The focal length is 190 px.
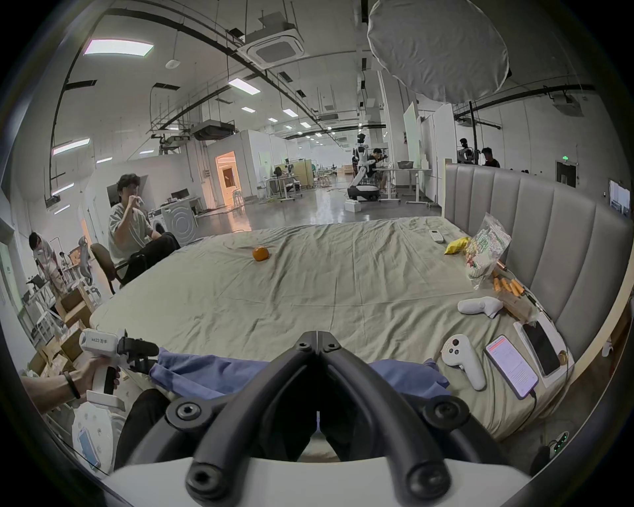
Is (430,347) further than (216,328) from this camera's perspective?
No

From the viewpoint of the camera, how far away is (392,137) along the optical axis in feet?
14.965

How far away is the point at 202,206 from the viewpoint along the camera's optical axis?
258.68 inches

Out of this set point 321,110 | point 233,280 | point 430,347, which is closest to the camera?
point 430,347

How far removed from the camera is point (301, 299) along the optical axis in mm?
543

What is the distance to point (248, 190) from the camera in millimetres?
6715

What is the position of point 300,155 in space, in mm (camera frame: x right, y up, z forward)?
(-665, 3830, 6693)

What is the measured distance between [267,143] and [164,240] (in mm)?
7050

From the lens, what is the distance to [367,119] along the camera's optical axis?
560.8cm

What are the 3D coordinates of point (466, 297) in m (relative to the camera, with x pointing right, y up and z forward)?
(0.427, -0.124, 0.415)

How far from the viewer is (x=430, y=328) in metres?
0.363

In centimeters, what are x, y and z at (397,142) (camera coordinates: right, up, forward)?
(237.4, 327.5, 458.2)

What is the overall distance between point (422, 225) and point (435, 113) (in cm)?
287.3

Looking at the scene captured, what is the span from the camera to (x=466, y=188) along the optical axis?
69.4cm

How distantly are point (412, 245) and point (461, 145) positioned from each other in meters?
4.958

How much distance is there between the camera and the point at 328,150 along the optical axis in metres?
6.404

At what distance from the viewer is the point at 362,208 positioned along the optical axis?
3456 millimetres

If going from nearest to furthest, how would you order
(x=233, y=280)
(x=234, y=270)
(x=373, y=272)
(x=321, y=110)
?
(x=373, y=272)
(x=233, y=280)
(x=234, y=270)
(x=321, y=110)

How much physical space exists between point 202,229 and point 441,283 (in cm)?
502.3

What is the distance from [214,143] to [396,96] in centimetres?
697.7

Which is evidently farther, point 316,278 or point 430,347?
point 316,278

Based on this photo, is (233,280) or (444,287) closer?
(444,287)

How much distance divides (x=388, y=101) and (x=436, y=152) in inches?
126.34
